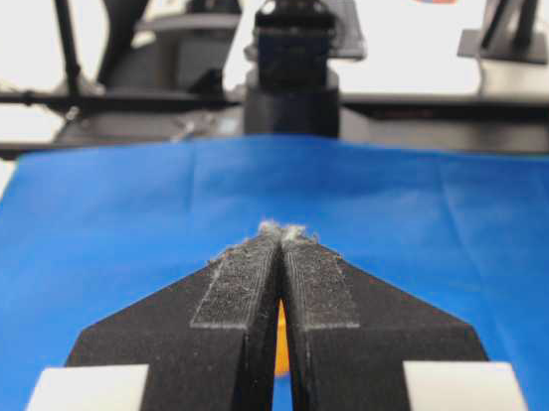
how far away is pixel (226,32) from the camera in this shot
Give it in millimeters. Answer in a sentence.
The estimated depth of pixel (226,32) from the camera is 1591 millimeters.
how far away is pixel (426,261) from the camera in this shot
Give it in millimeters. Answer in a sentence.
The estimated depth of pixel (426,261) from the camera is 653 millimeters.
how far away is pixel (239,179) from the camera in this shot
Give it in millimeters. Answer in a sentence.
The estimated depth of pixel (239,179) from the camera is 794 millimeters.
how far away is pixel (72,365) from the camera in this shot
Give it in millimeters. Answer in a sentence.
The estimated depth of pixel (72,365) from the camera is 80 millimeters.
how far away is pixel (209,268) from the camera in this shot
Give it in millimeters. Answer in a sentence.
The estimated depth of pixel (209,268) from the camera is 120 millimeters.
